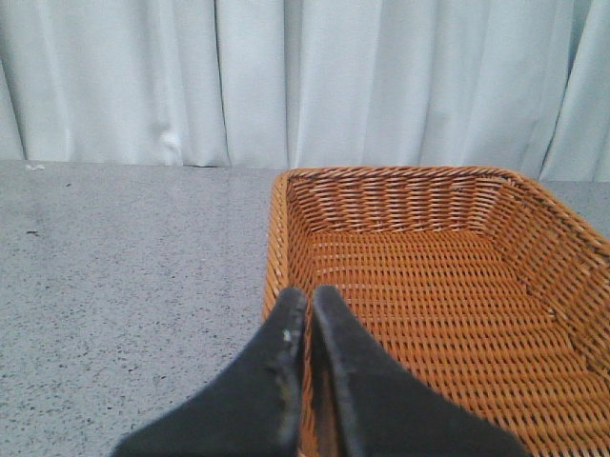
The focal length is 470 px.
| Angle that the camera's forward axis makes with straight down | 63 degrees |
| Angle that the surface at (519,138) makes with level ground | 83 degrees |
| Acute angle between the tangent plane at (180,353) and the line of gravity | 90 degrees |
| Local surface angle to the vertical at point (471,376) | 87 degrees |
